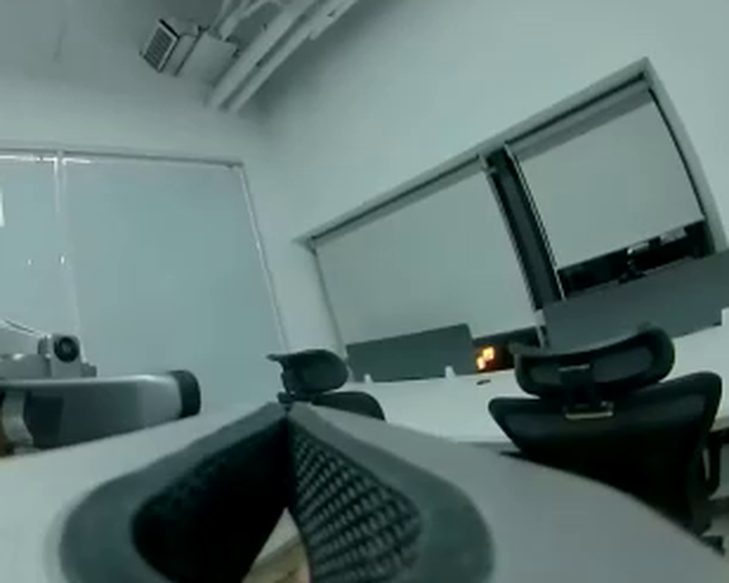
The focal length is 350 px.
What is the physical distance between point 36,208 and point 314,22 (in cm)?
182.2

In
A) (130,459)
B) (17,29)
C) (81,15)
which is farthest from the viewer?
(81,15)

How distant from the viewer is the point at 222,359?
74.01 inches

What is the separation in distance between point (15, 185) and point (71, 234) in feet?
1.281

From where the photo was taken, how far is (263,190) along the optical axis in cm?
231.7

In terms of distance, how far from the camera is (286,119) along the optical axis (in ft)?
7.573

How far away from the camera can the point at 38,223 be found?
1.226 m

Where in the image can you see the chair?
(619,418)

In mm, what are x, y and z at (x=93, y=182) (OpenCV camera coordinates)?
(-1406, -534, 1452)

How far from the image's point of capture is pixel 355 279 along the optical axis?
235.1cm

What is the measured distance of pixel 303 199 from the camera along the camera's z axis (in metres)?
2.340

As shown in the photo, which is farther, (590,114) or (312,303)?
(312,303)

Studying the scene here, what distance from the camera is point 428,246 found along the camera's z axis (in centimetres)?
199.7

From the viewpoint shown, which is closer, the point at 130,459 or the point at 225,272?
the point at 130,459

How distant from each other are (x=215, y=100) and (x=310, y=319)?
166.1 centimetres

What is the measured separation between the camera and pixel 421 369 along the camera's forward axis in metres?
1.941

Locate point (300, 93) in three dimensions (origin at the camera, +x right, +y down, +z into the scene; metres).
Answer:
(-0.405, -1.367, 2.184)

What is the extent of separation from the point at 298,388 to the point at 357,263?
3.961 ft
